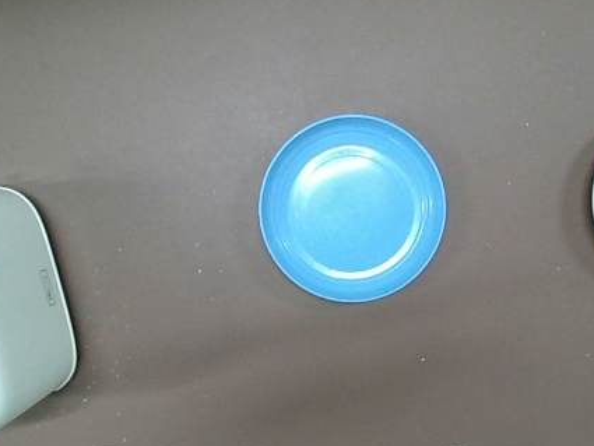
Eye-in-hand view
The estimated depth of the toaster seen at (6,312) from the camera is 0.481 m.
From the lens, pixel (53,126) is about 0.599 m away.
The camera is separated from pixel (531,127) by 0.590 m.
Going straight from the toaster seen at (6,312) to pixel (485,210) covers 0.488 m.
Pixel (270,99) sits 0.594 m from the camera.
